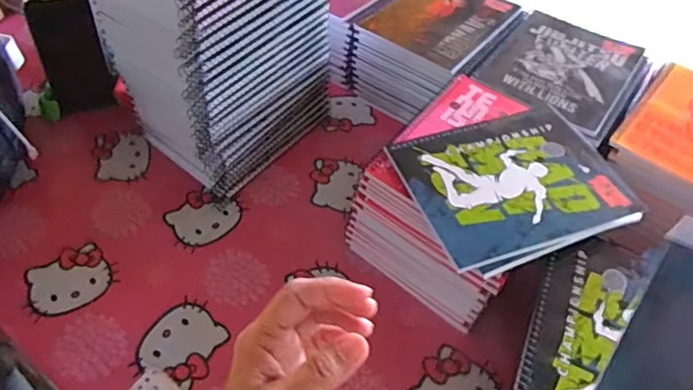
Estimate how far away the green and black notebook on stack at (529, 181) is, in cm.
51.6
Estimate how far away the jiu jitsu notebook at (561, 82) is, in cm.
65.6
